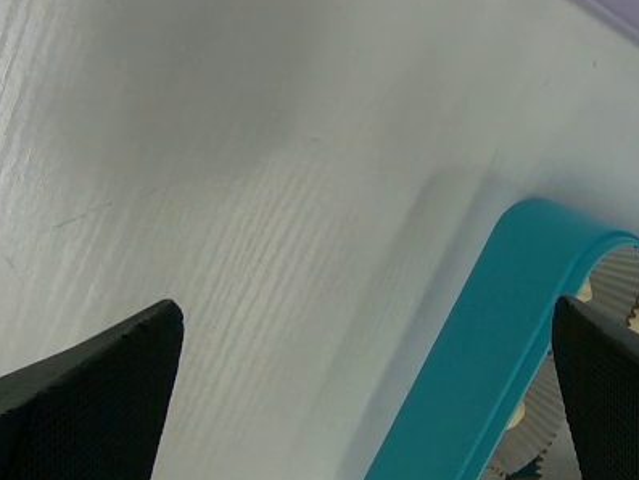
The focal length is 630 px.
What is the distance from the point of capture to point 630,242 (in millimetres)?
233

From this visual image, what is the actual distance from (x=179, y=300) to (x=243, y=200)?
4.5cm

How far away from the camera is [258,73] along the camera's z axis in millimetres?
225

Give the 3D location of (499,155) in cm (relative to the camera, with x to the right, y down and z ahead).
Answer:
(7.8, -3.7, 26.7)

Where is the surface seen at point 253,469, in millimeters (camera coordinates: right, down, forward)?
(-28, 99, 275)

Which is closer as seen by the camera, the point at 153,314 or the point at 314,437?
the point at 153,314

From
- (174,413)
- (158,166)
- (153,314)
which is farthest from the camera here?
(174,413)

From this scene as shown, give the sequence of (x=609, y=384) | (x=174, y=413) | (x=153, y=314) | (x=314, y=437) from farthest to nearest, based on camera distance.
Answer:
1. (x=314, y=437)
2. (x=174, y=413)
3. (x=153, y=314)
4. (x=609, y=384)

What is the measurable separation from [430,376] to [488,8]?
6.22 inches

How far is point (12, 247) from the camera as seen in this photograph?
21.7 centimetres

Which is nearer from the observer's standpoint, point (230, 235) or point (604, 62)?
point (230, 235)

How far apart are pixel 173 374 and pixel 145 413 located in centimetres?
1.9

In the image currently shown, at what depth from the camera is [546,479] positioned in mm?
297

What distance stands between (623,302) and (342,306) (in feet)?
0.43

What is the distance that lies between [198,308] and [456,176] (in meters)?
0.12

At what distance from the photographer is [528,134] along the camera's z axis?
10.58 inches

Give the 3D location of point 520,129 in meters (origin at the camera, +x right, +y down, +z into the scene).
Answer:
(0.087, -0.048, 0.267)

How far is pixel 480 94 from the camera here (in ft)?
0.84

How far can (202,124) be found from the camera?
0.737 ft

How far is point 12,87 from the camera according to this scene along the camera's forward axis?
7.99 inches

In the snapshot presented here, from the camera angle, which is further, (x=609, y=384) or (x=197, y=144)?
(x=197, y=144)

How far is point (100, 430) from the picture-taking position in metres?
0.11

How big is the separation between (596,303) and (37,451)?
261 mm
